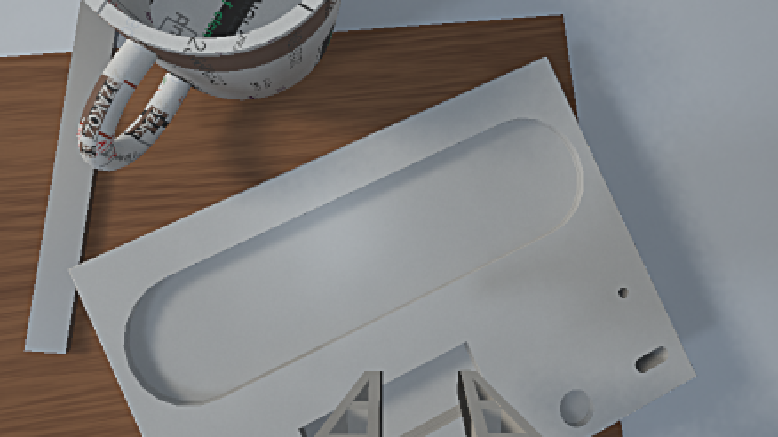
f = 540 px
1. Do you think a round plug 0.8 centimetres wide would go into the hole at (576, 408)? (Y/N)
Y.
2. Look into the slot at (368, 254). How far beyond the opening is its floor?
0.6 centimetres.
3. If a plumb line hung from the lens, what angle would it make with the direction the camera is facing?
8 degrees.
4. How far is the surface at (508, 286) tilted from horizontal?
0 degrees.
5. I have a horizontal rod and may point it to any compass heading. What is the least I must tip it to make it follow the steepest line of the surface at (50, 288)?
0 degrees.
